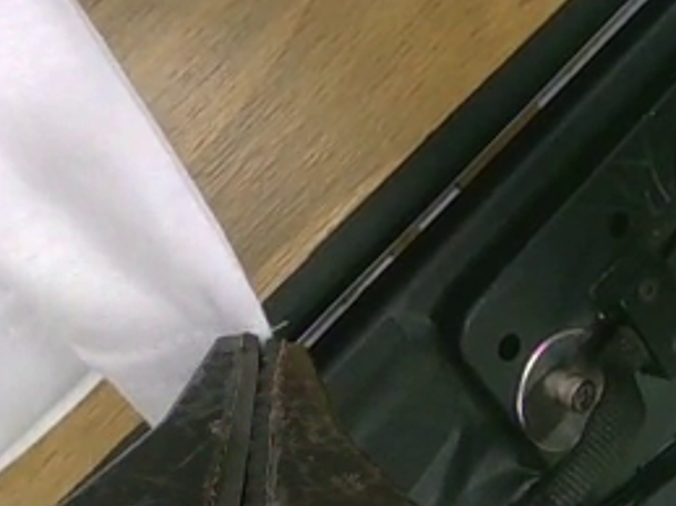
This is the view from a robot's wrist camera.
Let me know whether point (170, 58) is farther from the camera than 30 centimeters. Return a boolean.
False
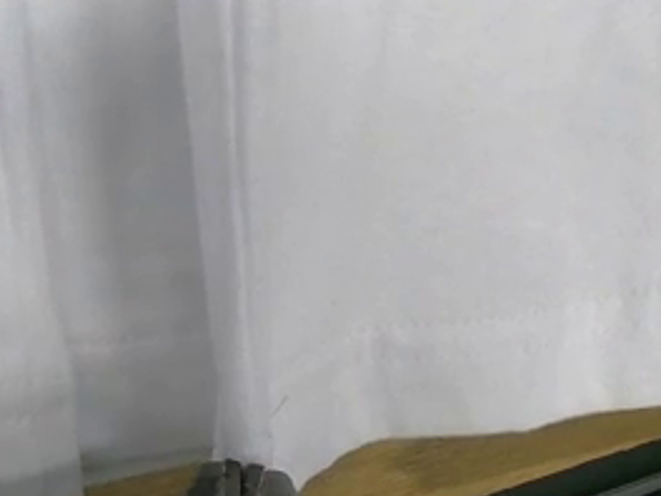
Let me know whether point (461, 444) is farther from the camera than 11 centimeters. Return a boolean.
True
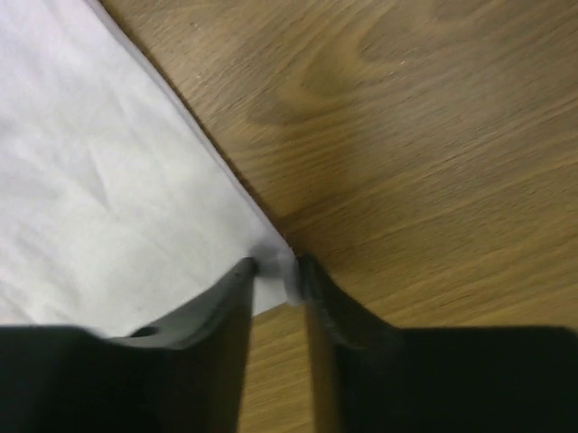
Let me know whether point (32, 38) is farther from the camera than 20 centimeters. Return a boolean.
False
